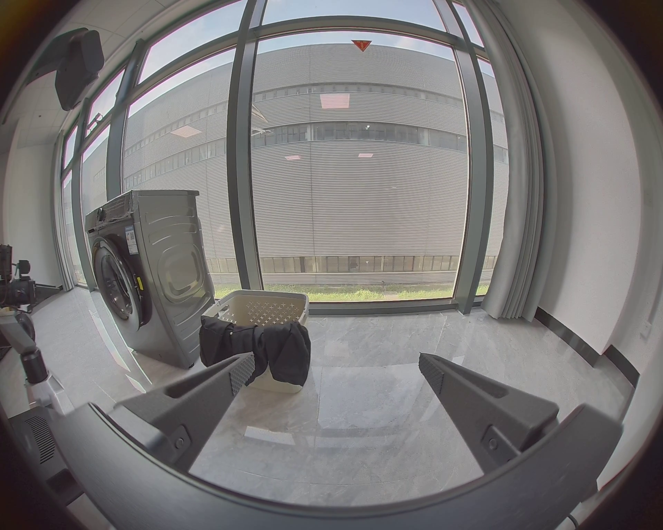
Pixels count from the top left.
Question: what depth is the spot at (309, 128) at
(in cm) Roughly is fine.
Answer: 88 centimeters

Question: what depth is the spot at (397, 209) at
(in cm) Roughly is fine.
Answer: 104 centimeters

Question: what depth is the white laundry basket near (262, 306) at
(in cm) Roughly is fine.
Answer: 77 centimeters

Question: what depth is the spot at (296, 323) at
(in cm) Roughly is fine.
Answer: 51 centimeters

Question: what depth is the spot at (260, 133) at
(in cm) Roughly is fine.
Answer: 89 centimeters

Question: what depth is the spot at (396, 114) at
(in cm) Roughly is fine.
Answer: 84 centimeters

